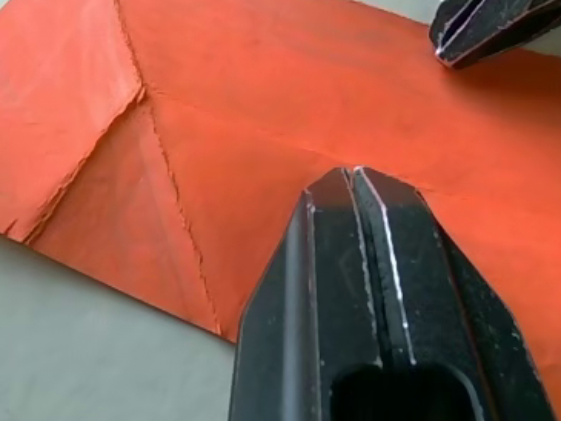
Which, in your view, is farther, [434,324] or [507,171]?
[507,171]

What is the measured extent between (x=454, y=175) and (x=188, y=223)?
0.153ft

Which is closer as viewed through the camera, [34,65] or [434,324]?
[434,324]

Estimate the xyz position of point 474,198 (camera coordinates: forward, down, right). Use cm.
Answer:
(10.4, -0.2, 3.3)

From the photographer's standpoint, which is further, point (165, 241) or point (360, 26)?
point (360, 26)

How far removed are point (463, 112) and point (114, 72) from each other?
0.212 ft

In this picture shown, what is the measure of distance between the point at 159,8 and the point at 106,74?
0.063 feet

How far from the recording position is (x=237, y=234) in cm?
9.7

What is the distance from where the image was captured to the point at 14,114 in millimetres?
105

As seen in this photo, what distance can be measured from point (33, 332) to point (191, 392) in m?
0.025

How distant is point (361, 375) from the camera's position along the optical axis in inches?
2.30

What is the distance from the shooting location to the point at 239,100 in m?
0.108

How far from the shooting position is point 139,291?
0.307ft

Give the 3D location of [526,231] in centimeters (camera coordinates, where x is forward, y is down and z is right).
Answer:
(10.0, 0.3, 4.1)

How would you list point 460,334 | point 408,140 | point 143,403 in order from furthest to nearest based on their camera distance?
point 408,140, point 143,403, point 460,334

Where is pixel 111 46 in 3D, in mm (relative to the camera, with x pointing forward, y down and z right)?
(112, -31, -32)

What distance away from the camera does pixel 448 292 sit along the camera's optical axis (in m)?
0.064

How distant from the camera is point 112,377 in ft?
0.293

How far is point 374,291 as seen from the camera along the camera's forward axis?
0.065 m

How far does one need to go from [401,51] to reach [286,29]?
2.3 centimetres

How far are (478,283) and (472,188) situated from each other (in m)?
0.039

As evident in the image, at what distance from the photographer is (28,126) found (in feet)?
0.341

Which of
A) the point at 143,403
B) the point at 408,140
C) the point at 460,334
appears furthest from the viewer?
the point at 408,140
